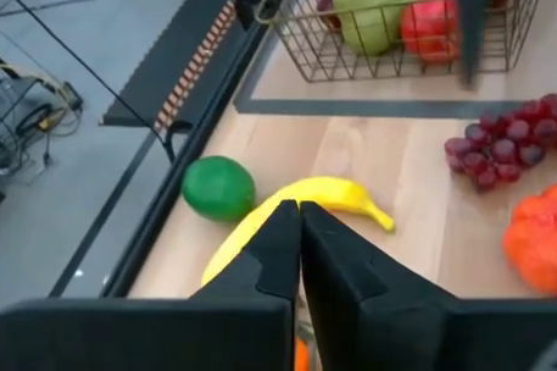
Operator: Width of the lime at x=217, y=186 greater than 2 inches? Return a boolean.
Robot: true
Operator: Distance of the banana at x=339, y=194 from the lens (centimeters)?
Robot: 37.3 centimeters
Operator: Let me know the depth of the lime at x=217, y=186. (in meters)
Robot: 0.395 meters
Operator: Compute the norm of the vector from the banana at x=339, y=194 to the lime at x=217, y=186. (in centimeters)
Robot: 12.0 centimeters
